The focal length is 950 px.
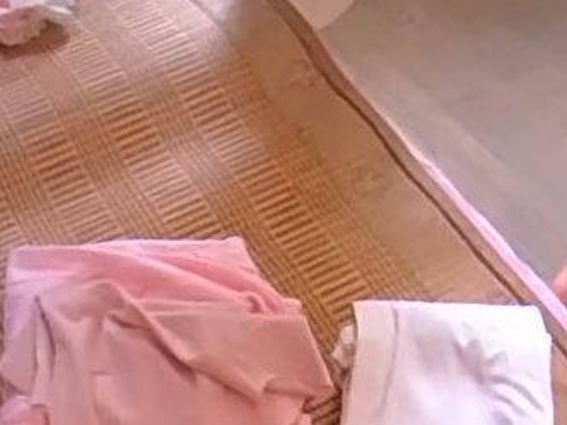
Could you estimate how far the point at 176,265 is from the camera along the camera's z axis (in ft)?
1.774

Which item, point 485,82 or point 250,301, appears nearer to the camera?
point 250,301

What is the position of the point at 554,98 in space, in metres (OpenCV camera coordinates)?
(0.364, -0.156, 1.399)

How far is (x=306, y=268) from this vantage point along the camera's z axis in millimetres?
582

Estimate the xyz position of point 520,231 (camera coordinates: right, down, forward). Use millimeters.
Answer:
(274, 23, 1193)

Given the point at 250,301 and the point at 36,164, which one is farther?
the point at 36,164

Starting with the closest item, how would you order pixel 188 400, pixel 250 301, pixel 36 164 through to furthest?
pixel 188 400
pixel 250 301
pixel 36 164

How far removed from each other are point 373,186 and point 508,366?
0.511 ft

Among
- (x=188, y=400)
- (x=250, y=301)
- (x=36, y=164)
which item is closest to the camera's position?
(x=188, y=400)

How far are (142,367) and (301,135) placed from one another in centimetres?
21.2

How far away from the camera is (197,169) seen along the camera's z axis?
614mm

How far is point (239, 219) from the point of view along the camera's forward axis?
595 millimetres

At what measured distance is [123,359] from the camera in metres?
0.500

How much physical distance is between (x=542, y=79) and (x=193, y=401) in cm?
105.2

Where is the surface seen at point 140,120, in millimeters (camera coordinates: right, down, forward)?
(-95, -61, 626)

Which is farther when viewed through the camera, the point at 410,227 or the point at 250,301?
the point at 410,227

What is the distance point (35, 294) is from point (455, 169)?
2.749ft

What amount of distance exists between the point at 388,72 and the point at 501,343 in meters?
0.893

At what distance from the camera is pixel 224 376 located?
49.1cm

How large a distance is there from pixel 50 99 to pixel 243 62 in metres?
0.136

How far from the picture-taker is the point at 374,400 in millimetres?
496

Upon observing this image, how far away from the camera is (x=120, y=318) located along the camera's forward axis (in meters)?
0.512

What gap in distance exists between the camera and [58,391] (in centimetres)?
47.9
